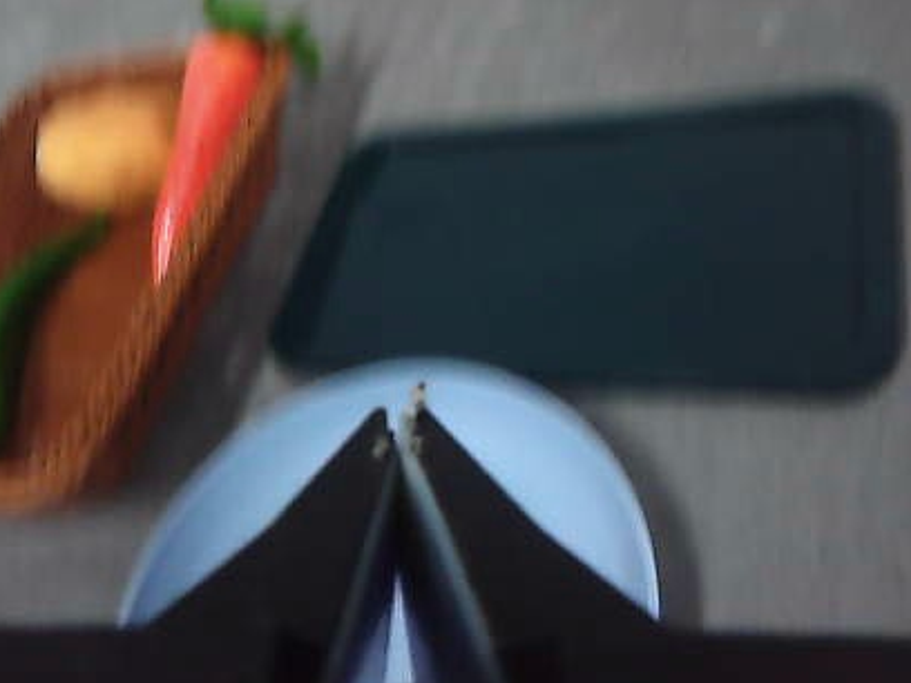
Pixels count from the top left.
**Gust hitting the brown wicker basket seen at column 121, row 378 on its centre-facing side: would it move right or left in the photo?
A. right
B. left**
B

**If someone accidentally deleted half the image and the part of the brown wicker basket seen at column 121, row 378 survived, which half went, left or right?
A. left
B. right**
B

